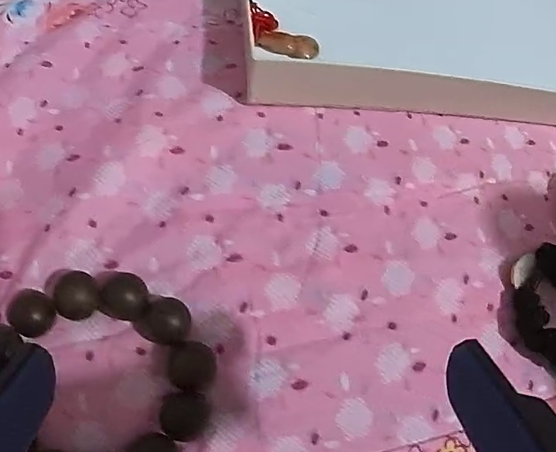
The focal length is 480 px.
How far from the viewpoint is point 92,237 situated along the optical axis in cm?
19.9

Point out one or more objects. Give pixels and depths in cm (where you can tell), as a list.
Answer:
- pink bedspread (325, 199): 22.6 cm
- brown bead bracelet (108, 391)

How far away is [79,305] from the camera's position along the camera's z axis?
0.174 m

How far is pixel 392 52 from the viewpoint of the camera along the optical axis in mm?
281

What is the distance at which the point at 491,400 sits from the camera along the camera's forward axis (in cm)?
8.8

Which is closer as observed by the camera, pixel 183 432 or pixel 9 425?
pixel 9 425

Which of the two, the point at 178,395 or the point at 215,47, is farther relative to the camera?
the point at 215,47

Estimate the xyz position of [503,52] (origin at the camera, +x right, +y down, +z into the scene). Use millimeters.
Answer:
(164, -123, 302)

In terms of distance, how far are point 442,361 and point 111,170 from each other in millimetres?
173

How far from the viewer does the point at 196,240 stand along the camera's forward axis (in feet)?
0.678

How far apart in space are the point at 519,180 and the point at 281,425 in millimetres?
186

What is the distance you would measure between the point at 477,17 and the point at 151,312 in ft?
1.016

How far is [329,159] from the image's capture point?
237 mm

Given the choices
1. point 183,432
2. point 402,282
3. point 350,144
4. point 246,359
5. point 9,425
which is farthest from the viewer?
point 350,144

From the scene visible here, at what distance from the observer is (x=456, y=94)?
0.804ft

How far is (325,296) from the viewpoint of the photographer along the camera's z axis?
20.4cm

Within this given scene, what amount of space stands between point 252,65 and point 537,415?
19.2 centimetres

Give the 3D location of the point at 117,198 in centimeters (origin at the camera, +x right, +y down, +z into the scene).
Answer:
(-7.2, -1.2, 20.9)
